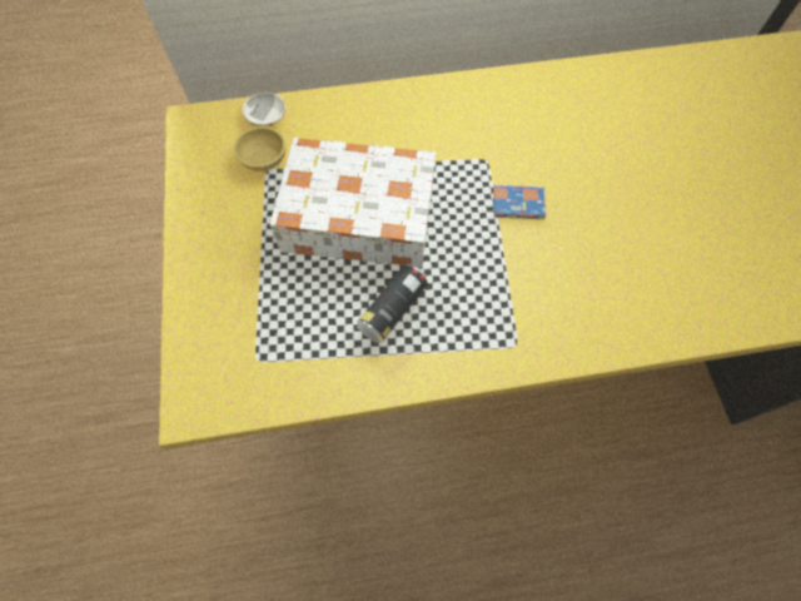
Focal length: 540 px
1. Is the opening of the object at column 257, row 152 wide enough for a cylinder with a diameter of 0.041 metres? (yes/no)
yes
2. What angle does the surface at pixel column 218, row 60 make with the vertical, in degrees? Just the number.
0
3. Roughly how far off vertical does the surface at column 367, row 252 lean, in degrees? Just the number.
0
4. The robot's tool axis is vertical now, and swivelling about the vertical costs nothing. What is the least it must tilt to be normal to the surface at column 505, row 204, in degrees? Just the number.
0
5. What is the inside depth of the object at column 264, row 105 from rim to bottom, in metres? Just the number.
0.022
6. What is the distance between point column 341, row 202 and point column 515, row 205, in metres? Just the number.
0.319
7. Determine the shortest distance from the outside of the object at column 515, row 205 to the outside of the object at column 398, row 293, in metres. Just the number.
0.191
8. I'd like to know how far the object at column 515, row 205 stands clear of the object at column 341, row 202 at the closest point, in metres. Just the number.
0.113
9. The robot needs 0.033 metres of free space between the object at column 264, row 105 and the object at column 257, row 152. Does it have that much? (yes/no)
no
